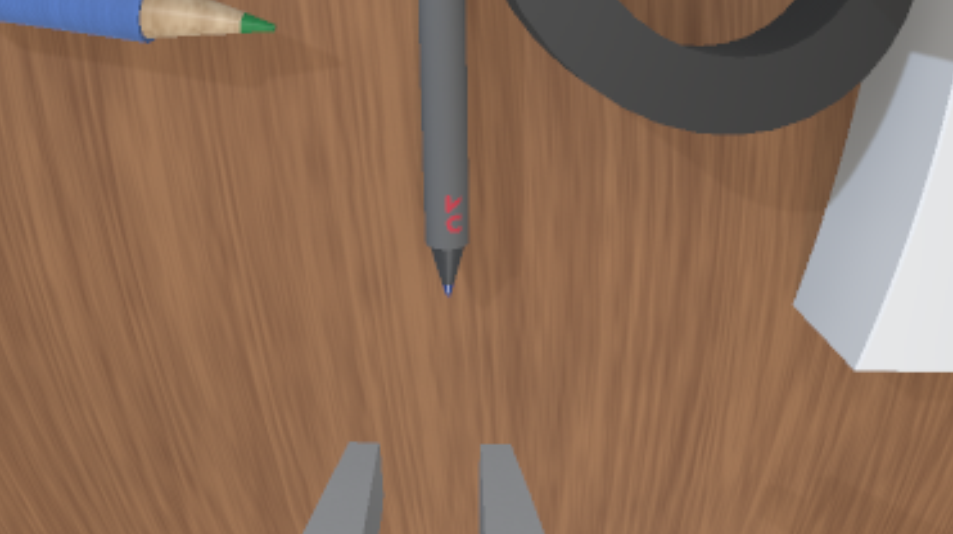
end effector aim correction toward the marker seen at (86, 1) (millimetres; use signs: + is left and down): (+83, -79)
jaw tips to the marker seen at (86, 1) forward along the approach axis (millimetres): 53
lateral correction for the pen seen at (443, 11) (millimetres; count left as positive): -1
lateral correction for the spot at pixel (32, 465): left
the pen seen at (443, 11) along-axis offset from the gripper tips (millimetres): 60
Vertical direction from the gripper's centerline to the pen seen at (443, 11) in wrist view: up
